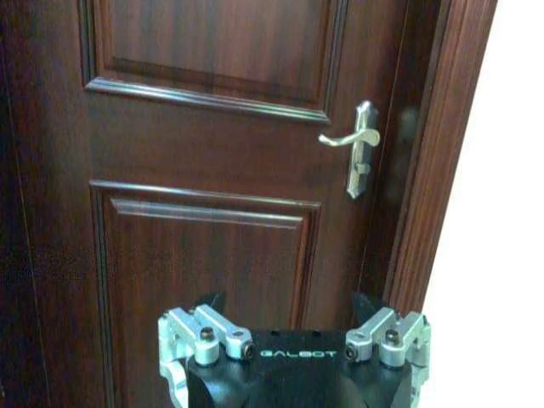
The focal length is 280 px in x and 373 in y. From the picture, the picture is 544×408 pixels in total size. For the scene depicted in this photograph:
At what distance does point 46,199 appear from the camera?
50.1 cm

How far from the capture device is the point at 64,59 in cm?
45.6

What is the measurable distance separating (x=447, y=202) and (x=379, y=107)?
0.600ft

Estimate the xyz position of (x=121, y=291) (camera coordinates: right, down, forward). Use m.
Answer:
(-0.318, 0.132, 0.565)

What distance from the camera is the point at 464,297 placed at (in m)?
0.564

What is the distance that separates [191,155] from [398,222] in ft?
1.295

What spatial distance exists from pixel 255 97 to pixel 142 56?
0.200 metres

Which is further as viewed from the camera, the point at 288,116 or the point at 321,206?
the point at 321,206

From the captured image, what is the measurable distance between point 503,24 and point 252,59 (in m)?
0.416

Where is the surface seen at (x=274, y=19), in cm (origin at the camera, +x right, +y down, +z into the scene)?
(-0.3, -24.8, 48.7)

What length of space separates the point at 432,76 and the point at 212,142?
387 mm

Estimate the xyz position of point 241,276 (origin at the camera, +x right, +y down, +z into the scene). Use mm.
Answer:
(-73, 113, 593)

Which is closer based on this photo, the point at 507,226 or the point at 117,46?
the point at 117,46

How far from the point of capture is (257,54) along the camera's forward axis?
0.496m

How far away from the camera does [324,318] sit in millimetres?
651

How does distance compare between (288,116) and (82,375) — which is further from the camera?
(82,375)

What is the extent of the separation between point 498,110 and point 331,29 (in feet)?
1.024

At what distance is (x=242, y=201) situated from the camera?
1.816 ft

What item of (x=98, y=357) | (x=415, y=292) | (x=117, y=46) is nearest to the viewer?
(x=117, y=46)

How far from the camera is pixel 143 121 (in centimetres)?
49.5

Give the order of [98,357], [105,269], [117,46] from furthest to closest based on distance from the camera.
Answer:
[98,357], [105,269], [117,46]

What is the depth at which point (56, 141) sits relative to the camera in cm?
48.2

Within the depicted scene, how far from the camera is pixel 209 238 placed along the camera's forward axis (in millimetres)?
563
